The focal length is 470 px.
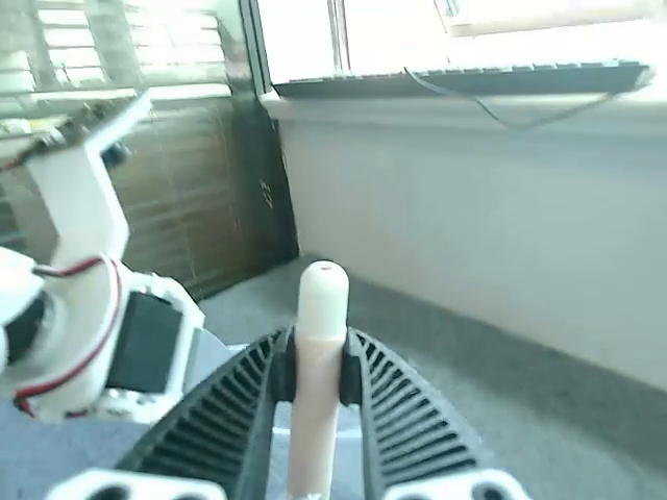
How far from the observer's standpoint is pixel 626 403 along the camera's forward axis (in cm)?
46.0

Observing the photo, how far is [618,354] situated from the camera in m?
0.498

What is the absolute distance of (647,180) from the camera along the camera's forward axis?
0.418 m

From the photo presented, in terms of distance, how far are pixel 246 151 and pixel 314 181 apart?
0.413 ft

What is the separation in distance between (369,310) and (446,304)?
10.8cm

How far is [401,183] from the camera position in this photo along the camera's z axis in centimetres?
63.1

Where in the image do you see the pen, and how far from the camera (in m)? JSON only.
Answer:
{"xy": [319, 314], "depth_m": 0.115}

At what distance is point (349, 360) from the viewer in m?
0.113

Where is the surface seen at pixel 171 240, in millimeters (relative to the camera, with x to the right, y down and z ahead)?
(-269, -16, 730)

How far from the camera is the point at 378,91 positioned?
1.820 feet

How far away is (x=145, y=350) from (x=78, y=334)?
0.074ft

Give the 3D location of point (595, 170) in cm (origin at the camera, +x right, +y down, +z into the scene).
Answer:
(23.7, -7.6, 44.7)

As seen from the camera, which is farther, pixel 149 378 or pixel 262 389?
pixel 149 378

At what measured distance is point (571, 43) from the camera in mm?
825

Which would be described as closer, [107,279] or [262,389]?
[262,389]

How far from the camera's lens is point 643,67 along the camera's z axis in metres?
0.367

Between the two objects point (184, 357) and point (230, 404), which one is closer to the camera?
point (230, 404)

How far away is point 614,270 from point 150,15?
2.193 feet
